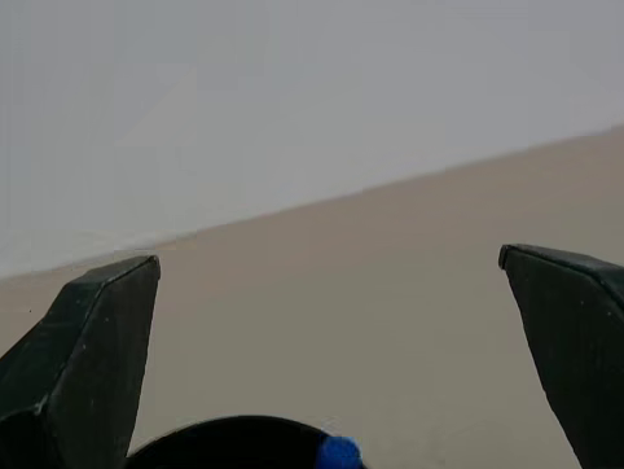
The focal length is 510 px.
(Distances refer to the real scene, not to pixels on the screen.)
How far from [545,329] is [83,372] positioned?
0.075 metres

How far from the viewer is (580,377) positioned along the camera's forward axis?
0.082 meters

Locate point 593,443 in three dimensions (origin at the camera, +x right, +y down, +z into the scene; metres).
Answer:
(0.042, 0.031, 0.080)

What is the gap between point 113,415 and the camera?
0.075 meters

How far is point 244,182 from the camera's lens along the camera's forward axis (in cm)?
62.4

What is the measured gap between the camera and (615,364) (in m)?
0.073

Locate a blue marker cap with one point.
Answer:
(337, 460)

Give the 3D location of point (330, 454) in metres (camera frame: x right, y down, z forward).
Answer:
(0.008, 0.092, 0.218)

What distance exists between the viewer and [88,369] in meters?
0.066

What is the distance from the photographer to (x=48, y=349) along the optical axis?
0.208 feet

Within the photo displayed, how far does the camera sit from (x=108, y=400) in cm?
7.3

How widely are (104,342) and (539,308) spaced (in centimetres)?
7.4

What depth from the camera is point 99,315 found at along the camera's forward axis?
7.1 cm
